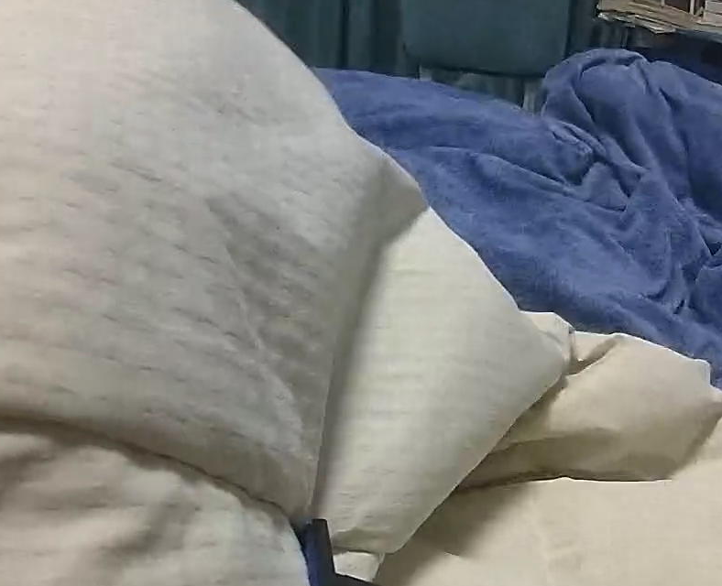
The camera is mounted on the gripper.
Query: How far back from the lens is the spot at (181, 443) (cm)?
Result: 7.1 centimetres
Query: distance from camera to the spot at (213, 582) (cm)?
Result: 6.5 centimetres
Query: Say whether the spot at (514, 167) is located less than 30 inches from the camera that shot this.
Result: Yes
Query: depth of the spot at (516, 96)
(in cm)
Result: 126.3 centimetres
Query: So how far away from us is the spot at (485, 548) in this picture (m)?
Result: 0.195 metres
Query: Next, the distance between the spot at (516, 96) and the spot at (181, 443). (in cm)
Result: 135.1 centimetres
